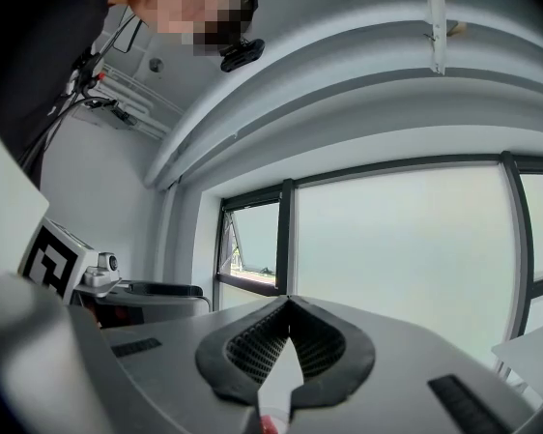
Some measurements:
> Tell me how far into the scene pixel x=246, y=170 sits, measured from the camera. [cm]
Approx. 108.8 cm
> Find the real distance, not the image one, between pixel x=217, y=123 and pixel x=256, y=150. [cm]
Approx. 33.6 cm
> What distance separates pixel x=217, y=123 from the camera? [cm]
Approx. 86.7 cm
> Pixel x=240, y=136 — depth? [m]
Approx. 1.054 m
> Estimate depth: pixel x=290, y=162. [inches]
Approx. 35.8 in
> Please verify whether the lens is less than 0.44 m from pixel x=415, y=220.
No
